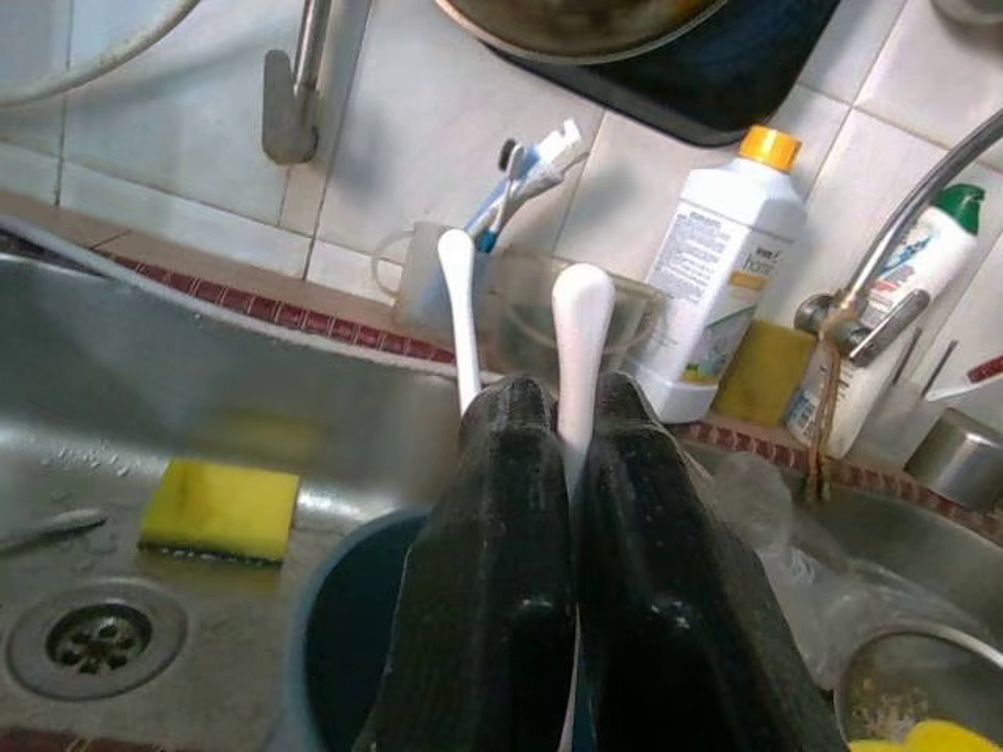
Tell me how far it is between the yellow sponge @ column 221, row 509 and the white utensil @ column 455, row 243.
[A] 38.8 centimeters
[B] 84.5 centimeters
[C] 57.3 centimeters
A
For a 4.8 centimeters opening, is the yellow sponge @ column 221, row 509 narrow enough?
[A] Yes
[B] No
B
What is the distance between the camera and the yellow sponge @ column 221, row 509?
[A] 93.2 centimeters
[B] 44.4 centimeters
B
